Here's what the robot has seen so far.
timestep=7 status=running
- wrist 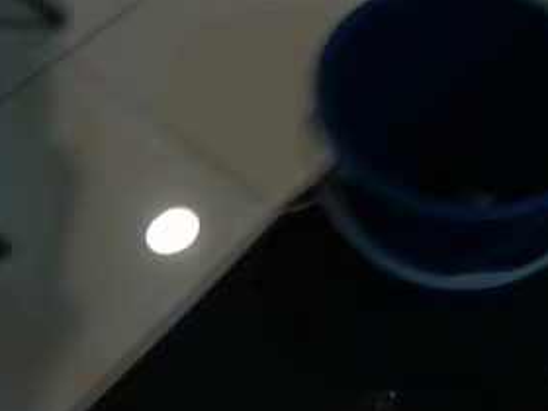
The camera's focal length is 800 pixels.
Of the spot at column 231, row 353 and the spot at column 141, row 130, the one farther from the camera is the spot at column 141, row 130.
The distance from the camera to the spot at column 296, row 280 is 91.3 centimeters.
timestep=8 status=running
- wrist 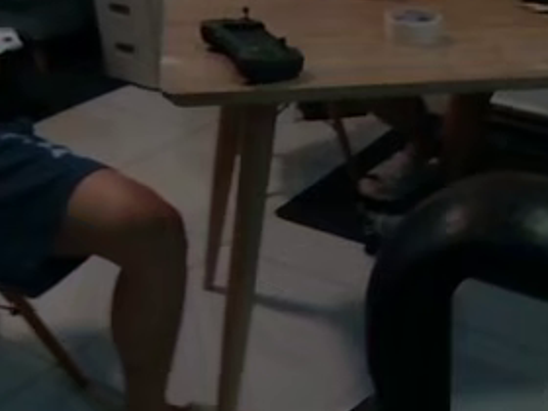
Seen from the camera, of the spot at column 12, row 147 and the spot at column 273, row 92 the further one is the spot at column 12, row 147.
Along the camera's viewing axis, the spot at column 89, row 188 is 119.2 centimeters out.
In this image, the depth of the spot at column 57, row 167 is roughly 122.0 centimeters.
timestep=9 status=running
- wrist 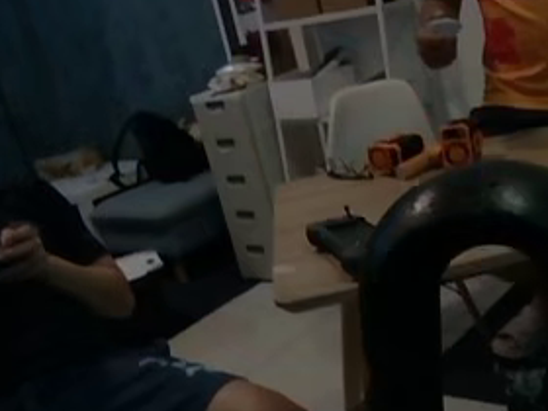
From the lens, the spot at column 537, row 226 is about 7.0 centimeters away.
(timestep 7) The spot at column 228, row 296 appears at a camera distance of 91.4 centimeters.
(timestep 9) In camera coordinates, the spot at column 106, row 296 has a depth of 139.6 centimeters.
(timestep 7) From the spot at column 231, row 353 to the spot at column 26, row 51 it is 55.9 centimeters.
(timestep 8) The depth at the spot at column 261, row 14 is 130.5 centimeters.
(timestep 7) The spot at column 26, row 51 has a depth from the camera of 117.7 centimeters.
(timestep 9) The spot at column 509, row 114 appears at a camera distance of 154.7 centimeters.
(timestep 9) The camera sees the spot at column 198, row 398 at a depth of 117.4 centimeters.
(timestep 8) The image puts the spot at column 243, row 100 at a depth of 102.2 centimeters.
